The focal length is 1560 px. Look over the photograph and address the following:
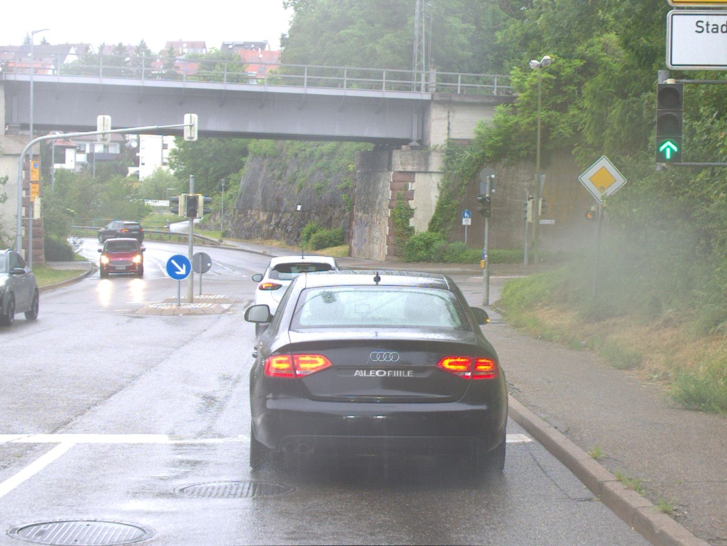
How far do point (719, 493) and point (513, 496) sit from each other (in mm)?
1269

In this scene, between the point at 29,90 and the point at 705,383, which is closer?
the point at 705,383

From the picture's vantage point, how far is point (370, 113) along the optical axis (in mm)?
75872

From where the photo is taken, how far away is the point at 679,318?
21.9m

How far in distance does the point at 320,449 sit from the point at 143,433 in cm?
384

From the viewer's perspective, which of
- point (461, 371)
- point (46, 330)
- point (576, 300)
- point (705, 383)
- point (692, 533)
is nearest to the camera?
point (692, 533)

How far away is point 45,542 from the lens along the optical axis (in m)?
8.30

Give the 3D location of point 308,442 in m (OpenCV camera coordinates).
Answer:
(-0.34, 1.05, 9.72)

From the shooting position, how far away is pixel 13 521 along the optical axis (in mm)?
8671

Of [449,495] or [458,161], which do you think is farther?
[458,161]

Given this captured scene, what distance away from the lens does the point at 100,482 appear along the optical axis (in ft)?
33.8

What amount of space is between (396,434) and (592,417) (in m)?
4.43

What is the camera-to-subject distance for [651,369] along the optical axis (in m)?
19.9

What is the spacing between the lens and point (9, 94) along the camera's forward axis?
232ft

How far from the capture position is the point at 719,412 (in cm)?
1503

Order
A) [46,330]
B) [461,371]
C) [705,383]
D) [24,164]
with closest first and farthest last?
[461,371]
[705,383]
[46,330]
[24,164]

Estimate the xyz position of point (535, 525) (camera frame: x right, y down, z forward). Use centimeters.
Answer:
(100, 146, 909)

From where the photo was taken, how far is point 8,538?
8391mm

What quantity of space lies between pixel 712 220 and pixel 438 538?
1294cm

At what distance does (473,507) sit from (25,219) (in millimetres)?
63867

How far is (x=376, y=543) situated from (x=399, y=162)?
69.1 meters

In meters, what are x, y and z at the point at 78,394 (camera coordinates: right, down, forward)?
(-3.03, 1.28, 16.52)

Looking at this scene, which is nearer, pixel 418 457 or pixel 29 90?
pixel 418 457
